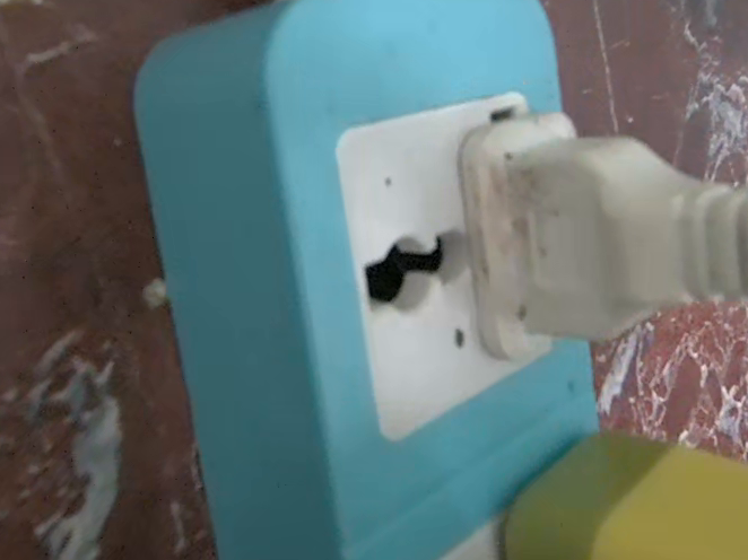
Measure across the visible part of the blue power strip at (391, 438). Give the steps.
Real span ≈ 5.5 cm
Edges: (201, 460), (594, 416)
Span in the image = √((594 - 201)² + (460 - 416)²) = 395 px
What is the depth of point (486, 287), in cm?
9.4
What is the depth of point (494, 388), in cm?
9.7
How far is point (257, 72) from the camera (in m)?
0.079
